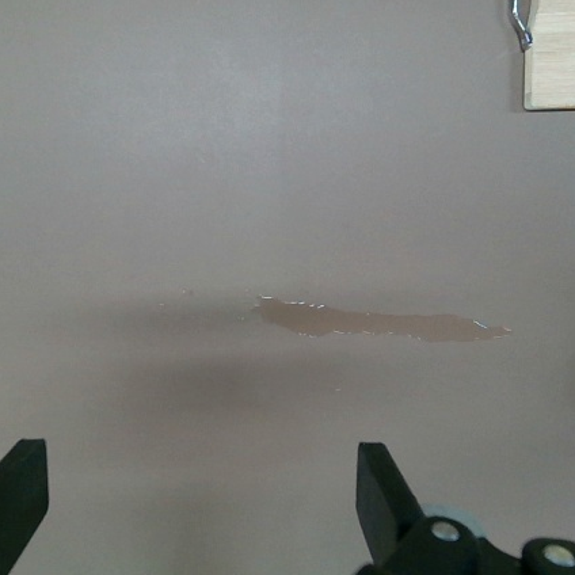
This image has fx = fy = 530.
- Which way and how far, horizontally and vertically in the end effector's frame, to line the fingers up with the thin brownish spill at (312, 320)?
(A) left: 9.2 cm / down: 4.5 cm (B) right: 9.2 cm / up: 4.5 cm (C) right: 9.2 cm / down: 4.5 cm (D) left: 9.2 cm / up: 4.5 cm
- C
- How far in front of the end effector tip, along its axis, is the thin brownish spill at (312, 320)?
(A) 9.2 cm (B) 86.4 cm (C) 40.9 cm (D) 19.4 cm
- C
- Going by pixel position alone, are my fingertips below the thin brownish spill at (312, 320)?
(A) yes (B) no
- A
